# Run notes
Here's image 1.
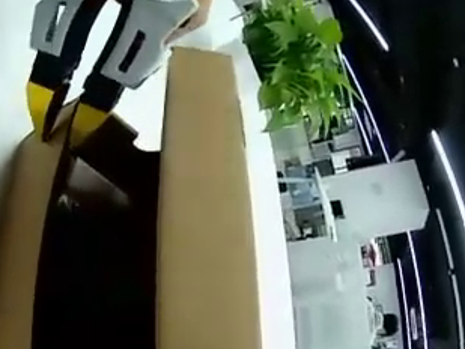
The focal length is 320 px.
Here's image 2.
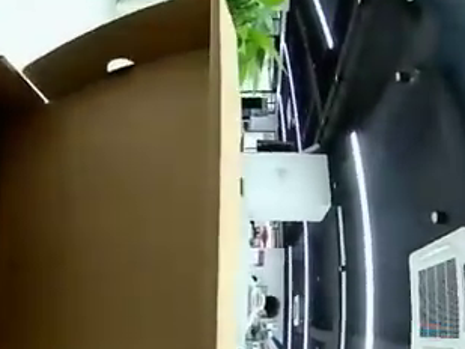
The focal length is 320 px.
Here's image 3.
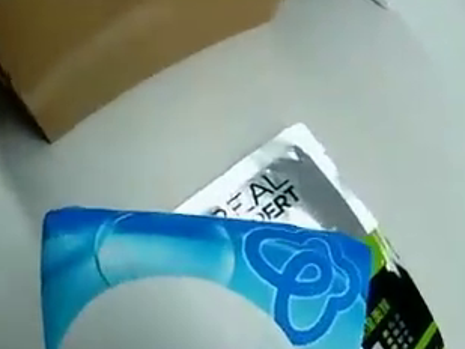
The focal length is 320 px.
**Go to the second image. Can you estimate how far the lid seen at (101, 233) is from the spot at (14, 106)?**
about 0.5 feet

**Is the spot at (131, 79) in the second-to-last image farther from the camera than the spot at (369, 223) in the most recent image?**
yep

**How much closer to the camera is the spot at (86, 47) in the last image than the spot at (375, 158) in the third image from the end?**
17.3 feet

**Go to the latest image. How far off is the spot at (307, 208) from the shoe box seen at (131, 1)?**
about 0.4 feet

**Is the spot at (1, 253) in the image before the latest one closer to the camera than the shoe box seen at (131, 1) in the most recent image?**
nope

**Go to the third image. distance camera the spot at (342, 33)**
about 0.7 feet

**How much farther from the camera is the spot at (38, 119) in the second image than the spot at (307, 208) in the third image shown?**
0.2 feet

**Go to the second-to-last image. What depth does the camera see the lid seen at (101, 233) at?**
about 0.5 feet

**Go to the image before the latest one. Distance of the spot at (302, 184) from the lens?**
about 18.3 feet

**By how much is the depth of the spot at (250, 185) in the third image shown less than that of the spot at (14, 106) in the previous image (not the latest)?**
0.2 feet

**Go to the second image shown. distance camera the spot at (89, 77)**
about 0.7 feet

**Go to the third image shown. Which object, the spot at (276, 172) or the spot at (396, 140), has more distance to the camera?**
the spot at (396, 140)

